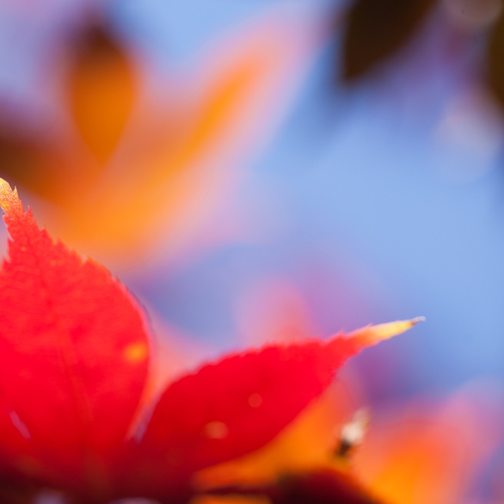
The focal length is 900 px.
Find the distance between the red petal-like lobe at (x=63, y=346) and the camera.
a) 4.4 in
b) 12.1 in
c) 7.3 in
a)
